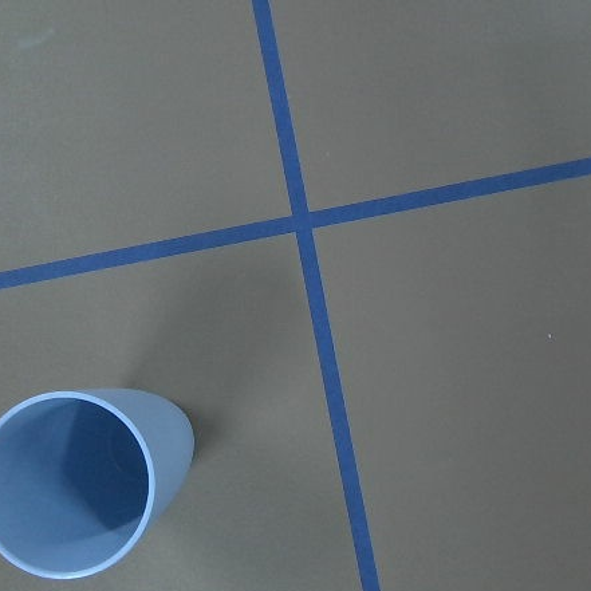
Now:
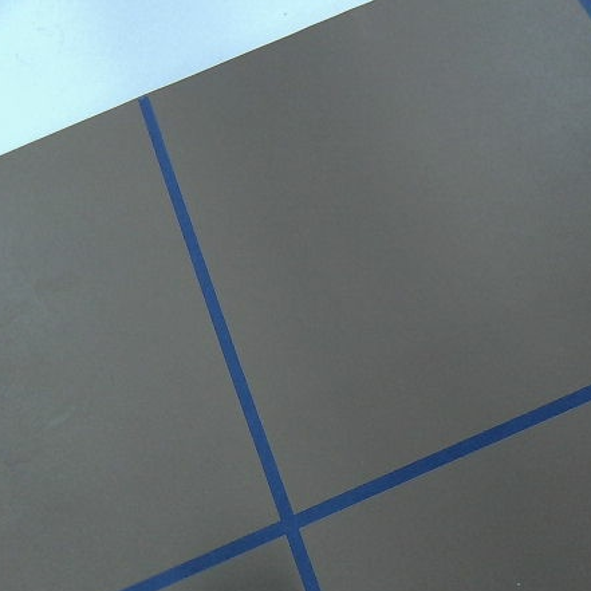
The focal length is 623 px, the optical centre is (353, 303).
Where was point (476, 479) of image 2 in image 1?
[530, 215]
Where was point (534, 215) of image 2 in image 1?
out of view
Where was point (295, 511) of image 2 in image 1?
[311, 209]
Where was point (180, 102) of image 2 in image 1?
out of view
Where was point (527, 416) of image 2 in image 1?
out of view
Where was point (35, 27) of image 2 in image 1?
out of view
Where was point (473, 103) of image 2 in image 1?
out of view
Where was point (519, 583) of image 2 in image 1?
[549, 334]
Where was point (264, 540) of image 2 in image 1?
[269, 233]
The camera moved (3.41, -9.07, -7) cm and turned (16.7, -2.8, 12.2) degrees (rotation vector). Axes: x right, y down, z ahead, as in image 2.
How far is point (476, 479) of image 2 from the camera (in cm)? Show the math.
Match in image 1: (530, 215)
Lens distortion: small
Without the rotation = (530, 215) rotated by (-16.7, 2.8, -12.2) degrees = (558, 357)
Disparity in y = 357 - 479 = -122 px
Pixels from centre = 357 - 303 = 54 px
Depth = (focal length · move down - pixels from centre · move ahead) / disparity = (623 · (-9.07) - 54 · (-7)) / (-122) = (-5650.61 - (-378)) / (-122) = -5272.61 / (-122) = 43.2 cm
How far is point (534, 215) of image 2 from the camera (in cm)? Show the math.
Match in image 1: out of view, so can't triangulate
Depth by eye ≈ 48.8 cm
